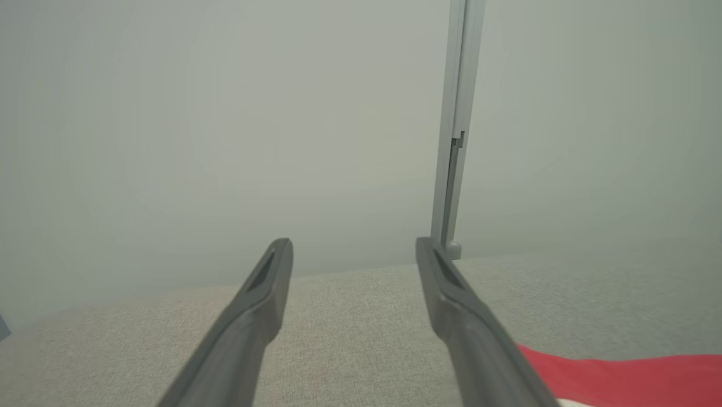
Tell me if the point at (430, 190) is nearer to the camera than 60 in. yes
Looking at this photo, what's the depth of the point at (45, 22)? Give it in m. 0.488 m
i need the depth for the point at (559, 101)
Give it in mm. 694 mm
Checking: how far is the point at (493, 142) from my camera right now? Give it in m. 0.704 m
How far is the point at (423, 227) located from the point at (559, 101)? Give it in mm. 411 mm
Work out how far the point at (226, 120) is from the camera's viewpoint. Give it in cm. 58.7 cm
